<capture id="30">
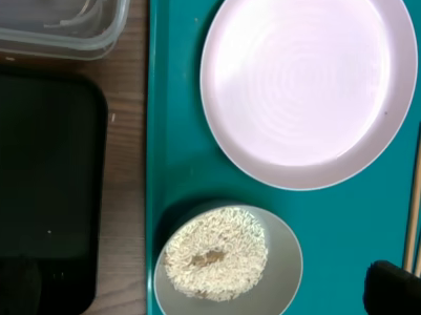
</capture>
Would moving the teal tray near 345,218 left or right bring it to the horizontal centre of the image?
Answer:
Left
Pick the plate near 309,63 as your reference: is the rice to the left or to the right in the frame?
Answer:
Left
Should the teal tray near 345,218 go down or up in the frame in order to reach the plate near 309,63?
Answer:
Up
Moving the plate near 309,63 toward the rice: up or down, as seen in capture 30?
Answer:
Down
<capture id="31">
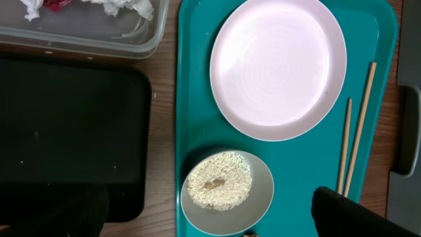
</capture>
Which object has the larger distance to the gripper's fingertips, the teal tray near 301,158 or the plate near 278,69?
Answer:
The teal tray
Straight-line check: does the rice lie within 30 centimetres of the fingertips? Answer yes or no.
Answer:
Yes
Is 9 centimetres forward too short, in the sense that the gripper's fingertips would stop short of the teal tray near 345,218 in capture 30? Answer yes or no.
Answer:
Yes
